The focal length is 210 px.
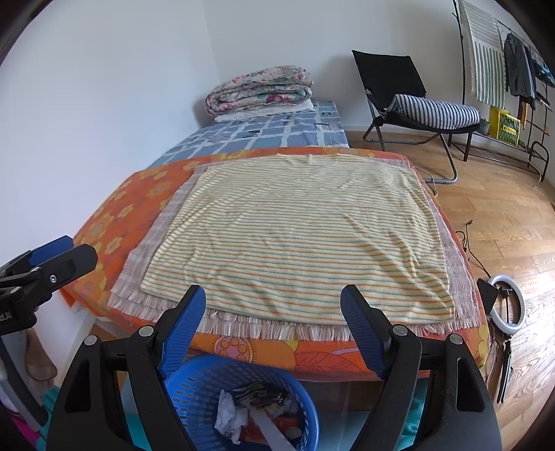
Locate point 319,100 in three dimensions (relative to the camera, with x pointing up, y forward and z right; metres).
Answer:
(1.135, 1.582, 0.401)

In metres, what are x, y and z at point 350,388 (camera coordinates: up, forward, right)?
(-0.379, 0.383, 0.186)

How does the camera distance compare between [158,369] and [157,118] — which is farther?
[157,118]

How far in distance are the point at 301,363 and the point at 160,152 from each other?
4.146 ft

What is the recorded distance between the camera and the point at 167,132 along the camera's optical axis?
3.622 ft

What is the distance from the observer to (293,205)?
1.392 ft

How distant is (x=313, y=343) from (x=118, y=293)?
367 millimetres

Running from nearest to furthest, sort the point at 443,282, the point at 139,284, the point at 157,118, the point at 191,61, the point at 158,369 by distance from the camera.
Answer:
the point at 158,369, the point at 443,282, the point at 139,284, the point at 157,118, the point at 191,61

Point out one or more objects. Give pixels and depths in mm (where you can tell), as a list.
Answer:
- yellow striped cloth [301, 239]: 355 mm
- ring light [507, 305]
- blue plastic basket [194, 381]: 292 mm
- black chair [409, 93]

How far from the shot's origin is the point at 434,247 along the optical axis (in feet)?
0.975

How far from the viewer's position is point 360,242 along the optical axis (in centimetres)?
32.8

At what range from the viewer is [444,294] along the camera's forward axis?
0.728ft

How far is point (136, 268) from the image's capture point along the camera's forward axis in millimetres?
364

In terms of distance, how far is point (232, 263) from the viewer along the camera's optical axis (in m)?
0.337

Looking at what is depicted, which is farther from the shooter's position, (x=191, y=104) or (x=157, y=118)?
(x=191, y=104)

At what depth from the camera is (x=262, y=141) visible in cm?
85.6

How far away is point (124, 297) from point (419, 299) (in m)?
0.497

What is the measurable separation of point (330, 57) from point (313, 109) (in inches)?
25.04
